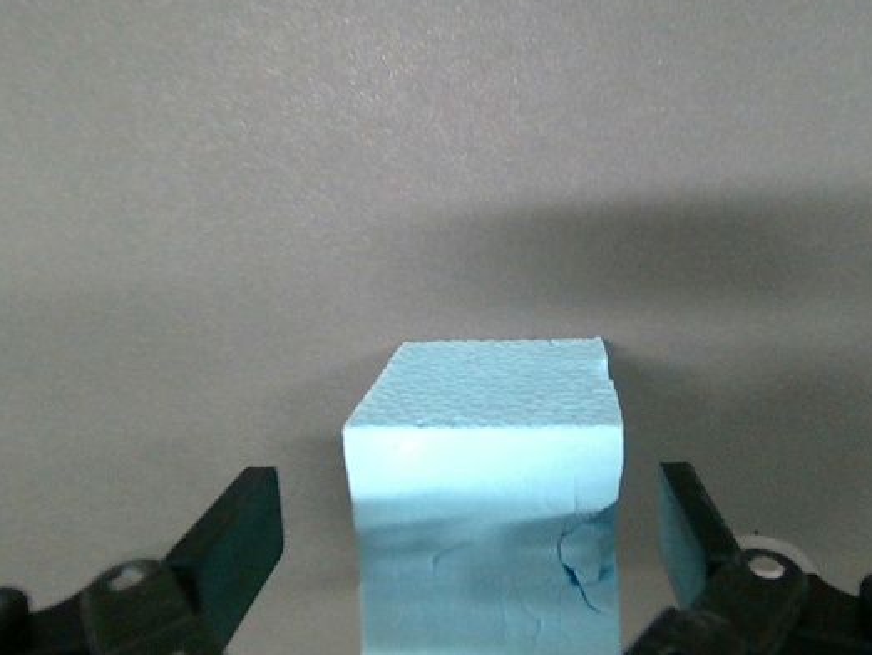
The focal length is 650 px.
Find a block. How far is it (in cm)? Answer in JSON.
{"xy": [482, 446], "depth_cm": 12.3}
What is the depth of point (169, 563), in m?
0.113
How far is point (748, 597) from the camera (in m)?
0.099
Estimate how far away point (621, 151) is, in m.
0.175
